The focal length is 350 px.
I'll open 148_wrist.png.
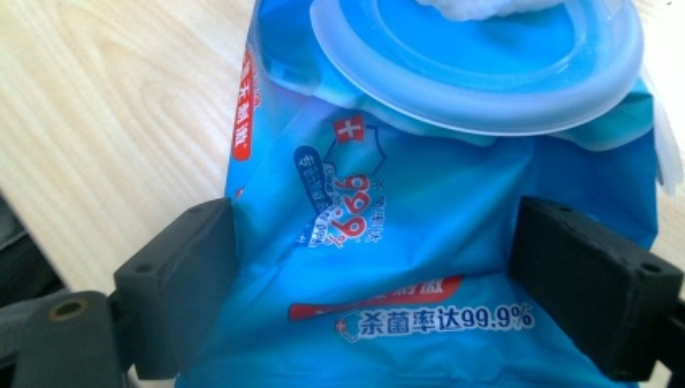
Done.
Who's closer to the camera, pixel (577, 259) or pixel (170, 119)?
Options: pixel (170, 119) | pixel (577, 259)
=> pixel (577, 259)
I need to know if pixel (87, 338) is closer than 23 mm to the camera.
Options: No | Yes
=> No
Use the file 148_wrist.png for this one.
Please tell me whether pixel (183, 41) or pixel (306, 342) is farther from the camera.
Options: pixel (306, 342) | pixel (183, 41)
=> pixel (183, 41)
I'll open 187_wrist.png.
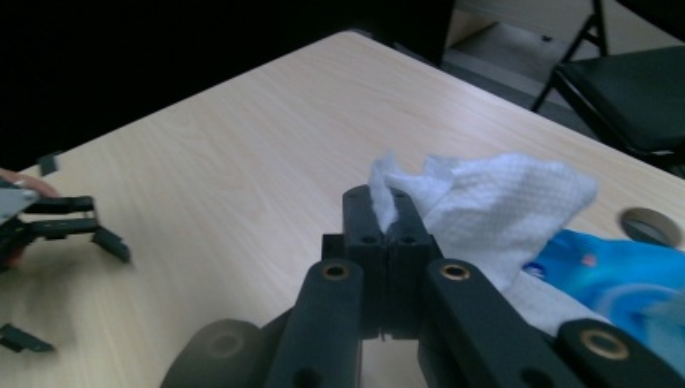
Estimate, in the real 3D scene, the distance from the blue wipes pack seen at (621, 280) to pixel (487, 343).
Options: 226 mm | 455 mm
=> 226 mm
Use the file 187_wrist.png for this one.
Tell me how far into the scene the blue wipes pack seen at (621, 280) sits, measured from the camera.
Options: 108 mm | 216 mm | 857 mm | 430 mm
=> 216 mm
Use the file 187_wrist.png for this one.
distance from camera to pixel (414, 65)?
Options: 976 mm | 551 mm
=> 551 mm
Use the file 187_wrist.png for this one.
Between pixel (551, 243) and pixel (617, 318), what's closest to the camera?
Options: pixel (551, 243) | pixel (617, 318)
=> pixel (617, 318)
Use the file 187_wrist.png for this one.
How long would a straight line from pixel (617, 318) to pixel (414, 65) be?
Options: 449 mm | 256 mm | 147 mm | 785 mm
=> 449 mm
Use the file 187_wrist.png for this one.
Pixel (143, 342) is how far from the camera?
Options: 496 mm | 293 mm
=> 293 mm
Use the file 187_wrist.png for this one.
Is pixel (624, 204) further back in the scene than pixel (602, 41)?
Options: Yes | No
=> No
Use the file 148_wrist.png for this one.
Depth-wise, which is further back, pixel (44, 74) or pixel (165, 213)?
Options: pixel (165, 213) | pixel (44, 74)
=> pixel (44, 74)
